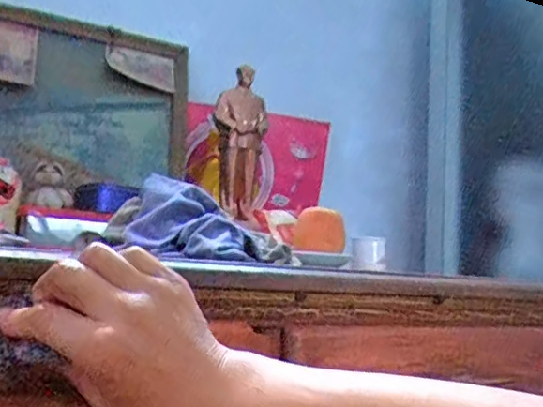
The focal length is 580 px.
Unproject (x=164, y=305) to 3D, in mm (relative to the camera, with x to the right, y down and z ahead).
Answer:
(-65, 62, 350)

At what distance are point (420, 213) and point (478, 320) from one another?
0.740 m

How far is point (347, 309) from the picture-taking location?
487 millimetres

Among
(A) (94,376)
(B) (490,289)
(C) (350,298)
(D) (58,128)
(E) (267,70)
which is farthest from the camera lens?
(E) (267,70)

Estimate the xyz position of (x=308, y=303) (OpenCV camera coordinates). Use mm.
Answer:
(30, 82, 472)

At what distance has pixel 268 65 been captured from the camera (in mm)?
1126

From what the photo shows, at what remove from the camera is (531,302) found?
1.886 feet

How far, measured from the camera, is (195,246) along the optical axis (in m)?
0.498

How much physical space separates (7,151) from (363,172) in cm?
76.0

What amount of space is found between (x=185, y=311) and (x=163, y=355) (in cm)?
3.1

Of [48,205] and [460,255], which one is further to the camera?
[460,255]

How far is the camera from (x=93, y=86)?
0.962 meters

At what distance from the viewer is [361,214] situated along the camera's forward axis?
58.42 inches

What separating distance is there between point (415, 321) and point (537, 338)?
158mm

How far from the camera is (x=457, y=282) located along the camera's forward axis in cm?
55.1

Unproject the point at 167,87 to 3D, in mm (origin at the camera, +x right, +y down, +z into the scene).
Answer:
(-182, -202, 1003)

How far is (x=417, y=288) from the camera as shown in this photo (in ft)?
1.717

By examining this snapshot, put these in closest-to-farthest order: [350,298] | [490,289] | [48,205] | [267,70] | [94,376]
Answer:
[94,376] < [350,298] < [490,289] < [48,205] < [267,70]

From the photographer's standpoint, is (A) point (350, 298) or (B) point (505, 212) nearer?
(A) point (350, 298)

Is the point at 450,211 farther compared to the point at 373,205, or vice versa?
the point at 373,205

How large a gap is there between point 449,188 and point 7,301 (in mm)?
958

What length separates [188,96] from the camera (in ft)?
3.480

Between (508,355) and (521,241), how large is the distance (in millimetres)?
814
